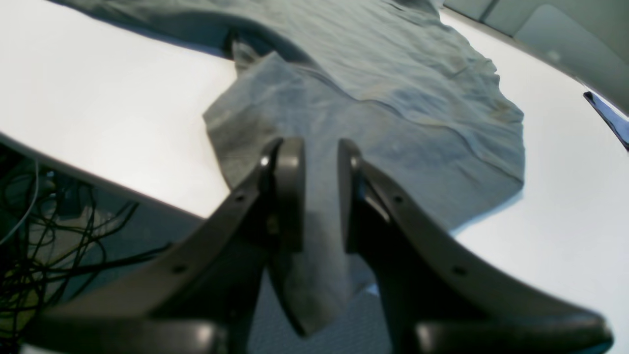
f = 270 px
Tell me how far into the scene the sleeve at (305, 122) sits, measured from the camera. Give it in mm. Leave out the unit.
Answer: 167
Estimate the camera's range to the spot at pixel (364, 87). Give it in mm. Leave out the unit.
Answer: 225
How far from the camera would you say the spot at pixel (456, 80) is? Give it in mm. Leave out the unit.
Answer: 304
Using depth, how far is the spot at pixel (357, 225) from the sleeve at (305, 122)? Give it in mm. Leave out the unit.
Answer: 90
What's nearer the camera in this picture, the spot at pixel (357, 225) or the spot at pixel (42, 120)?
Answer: spot at pixel (357, 225)
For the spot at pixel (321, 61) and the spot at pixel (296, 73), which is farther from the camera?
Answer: spot at pixel (321, 61)
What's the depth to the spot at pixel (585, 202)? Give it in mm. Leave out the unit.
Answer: 241
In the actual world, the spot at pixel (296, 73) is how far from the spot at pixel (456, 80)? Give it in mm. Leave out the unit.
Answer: 214
